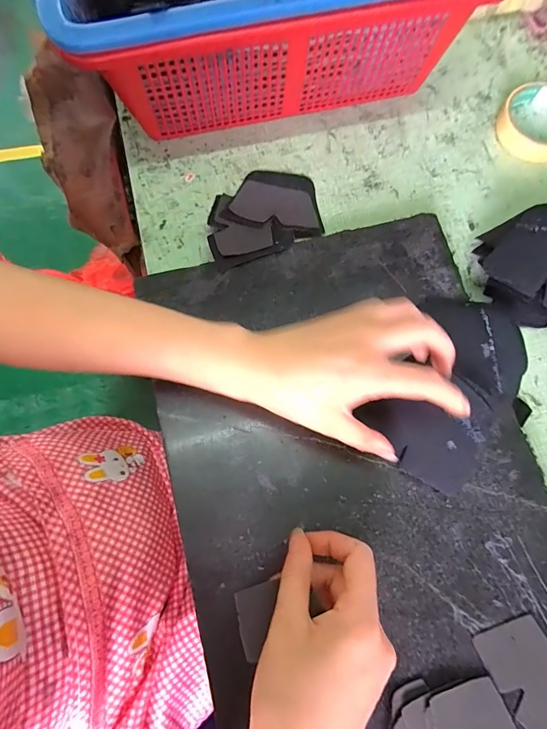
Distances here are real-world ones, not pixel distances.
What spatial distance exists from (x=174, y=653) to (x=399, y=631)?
216 millimetres

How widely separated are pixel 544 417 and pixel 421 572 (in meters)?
0.19

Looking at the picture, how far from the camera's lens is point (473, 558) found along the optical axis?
0.926 ft

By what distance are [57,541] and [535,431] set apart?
0.43m

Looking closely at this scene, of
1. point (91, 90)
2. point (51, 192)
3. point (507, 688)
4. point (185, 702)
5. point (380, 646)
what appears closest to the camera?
point (380, 646)

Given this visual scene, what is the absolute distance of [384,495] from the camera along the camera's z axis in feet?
0.97

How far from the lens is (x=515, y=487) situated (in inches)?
11.68

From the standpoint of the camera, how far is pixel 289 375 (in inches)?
9.75

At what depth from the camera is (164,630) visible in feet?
1.14

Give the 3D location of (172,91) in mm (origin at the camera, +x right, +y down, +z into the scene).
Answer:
(-92, -251, 360)

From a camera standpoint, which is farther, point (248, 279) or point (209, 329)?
point (248, 279)

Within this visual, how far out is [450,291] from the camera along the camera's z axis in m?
0.35

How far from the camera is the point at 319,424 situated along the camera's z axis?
0.26m

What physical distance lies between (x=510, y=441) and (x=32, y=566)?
406mm

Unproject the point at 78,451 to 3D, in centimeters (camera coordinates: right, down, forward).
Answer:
(-19.7, 8.9, 38.1)

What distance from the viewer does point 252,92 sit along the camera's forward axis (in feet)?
1.26

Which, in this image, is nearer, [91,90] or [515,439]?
[515,439]

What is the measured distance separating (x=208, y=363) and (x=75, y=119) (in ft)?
1.30

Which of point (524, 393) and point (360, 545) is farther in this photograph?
point (524, 393)

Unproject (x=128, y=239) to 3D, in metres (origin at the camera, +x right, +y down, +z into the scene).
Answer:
(-0.148, -0.128, 0.396)

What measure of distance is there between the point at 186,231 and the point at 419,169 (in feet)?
0.86

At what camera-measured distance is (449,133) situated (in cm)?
43.2

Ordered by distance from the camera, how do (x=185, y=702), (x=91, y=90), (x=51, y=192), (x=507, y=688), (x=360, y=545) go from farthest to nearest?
(x=51, y=192), (x=91, y=90), (x=185, y=702), (x=507, y=688), (x=360, y=545)
